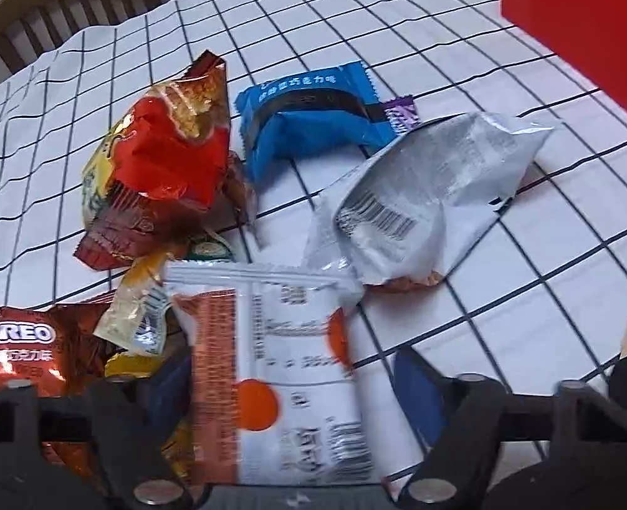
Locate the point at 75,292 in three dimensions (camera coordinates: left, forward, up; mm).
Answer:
(126, 225, -20)

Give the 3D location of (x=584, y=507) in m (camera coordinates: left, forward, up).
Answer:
(-0.039, 0.051, -0.036)

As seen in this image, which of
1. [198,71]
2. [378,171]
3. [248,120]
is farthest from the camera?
[248,120]

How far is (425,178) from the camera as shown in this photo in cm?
19.4

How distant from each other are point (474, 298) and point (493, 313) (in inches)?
0.40

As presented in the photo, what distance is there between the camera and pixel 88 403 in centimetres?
8.6

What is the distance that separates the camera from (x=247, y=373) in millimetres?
140

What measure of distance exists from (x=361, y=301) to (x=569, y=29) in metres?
0.222

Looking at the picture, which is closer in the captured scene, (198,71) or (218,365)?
(218,365)

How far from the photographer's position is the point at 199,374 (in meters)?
0.138

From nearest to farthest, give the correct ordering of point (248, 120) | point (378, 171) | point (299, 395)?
point (299, 395)
point (378, 171)
point (248, 120)

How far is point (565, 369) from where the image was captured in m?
0.154

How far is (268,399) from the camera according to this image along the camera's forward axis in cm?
13.6

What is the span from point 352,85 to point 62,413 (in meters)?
0.211

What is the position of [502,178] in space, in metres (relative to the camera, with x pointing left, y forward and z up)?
(-0.083, 0.192, 0.033)

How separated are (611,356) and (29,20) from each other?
119.7 centimetres

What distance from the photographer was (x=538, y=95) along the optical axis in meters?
0.243

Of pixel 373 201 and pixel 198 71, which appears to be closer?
pixel 373 201

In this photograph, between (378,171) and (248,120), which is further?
(248,120)

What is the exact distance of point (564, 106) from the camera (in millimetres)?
235

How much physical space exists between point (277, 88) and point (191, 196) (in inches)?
3.34

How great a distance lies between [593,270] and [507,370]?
0.200ft

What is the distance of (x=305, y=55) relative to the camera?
0.315m
